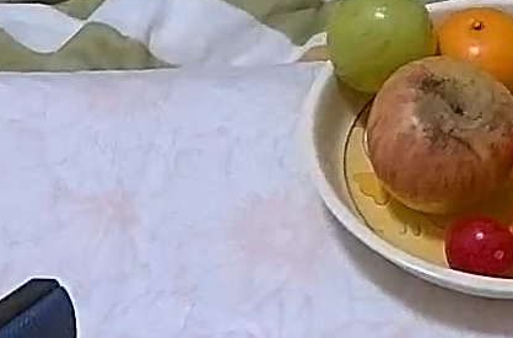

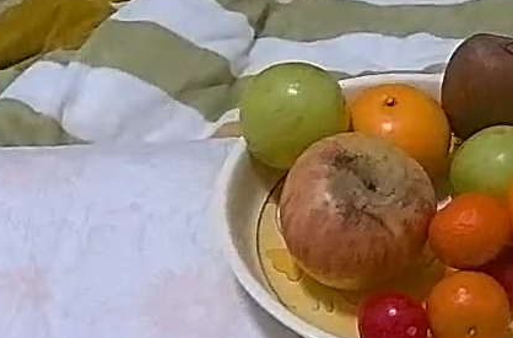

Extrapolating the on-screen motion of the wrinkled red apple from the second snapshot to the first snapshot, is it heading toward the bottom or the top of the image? The top.
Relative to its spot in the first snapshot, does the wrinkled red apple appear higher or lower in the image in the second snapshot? Lower.
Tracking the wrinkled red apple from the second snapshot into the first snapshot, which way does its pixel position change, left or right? Right.
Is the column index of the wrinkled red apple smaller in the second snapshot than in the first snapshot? Yes.
